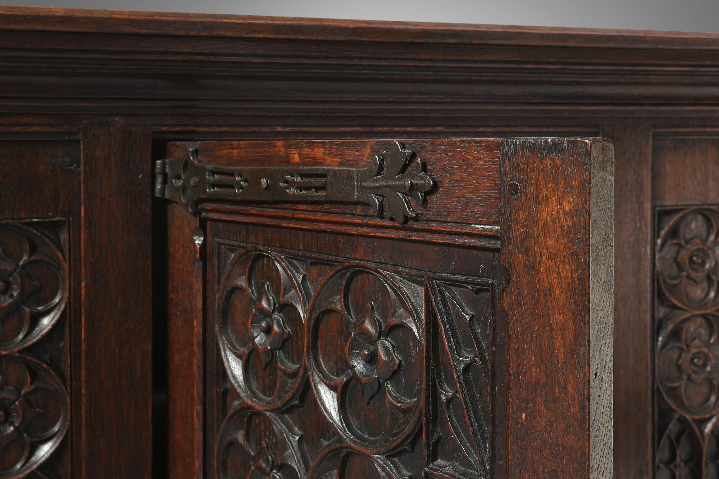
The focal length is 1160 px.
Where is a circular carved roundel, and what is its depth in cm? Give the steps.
Pixel: (366, 357)
Edge pixels: (350, 266), (382, 452)
Size in the image = √((382 - 350)² + (452 - 266)²) = 189 px
Actual size ≈ 12.0 cm
Distance = focal length · actual size / size in the image = 1160 · 12.0 / 189 = 73.7 cm
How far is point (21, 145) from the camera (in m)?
0.86
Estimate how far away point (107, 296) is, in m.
0.89
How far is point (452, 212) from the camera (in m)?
0.66
